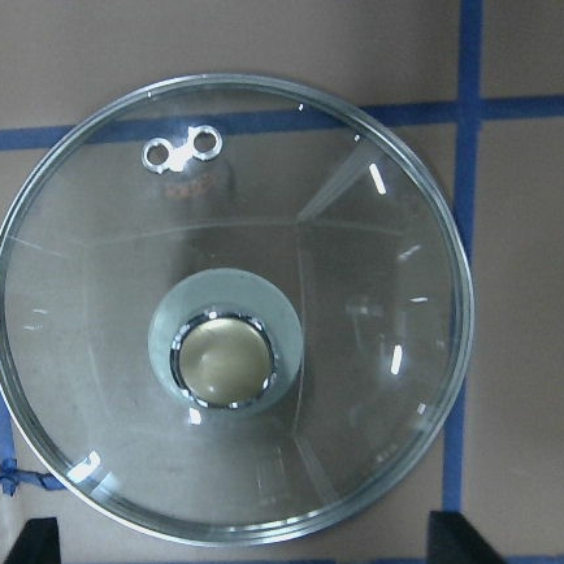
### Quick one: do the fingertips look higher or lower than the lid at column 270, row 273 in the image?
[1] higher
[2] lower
2

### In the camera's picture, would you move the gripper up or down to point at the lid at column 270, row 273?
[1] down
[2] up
2

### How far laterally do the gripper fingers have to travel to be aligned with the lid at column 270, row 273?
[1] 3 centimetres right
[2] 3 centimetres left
1

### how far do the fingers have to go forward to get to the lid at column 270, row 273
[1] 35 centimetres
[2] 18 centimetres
2

